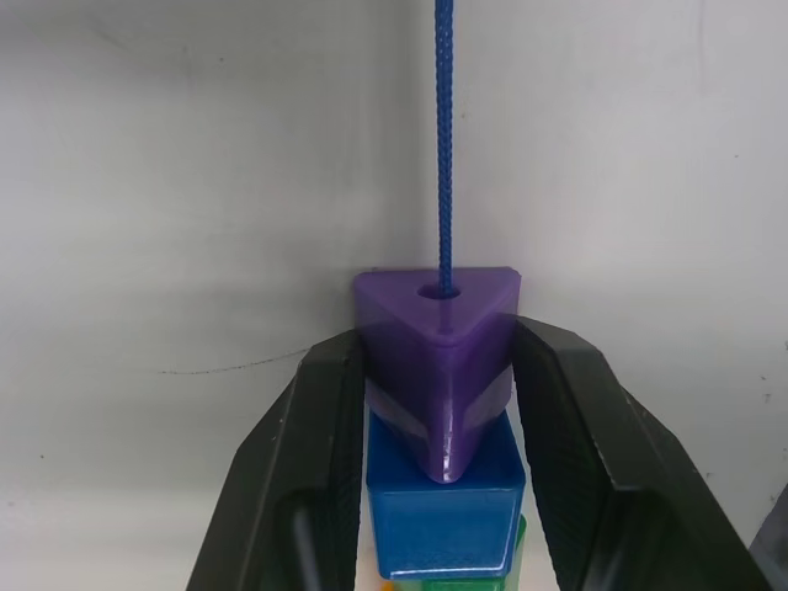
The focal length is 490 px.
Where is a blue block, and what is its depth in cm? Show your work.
Position in the image: (443, 522)
Opposite edges: (369, 502), (521, 502)
Size in the image = 521 - 369 = 152 px
Real size ~ 2.8 cm
Depth = focal length * real size / size in the image = 490 * 2.8 / 152 = 9.0 cm
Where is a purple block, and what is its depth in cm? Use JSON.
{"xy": [438, 356], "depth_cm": 7.4}
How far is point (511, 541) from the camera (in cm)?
9.5
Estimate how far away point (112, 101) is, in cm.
8.1
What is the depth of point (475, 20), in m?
0.075
